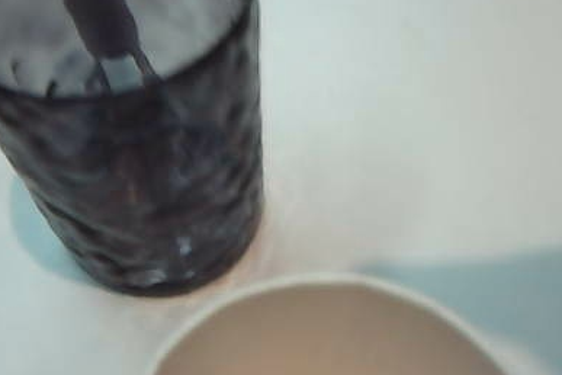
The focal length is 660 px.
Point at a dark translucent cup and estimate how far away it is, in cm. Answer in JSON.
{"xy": [95, 9], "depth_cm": 20.6}
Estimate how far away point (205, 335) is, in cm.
12.7
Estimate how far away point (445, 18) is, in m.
0.286
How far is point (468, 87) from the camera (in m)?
0.266
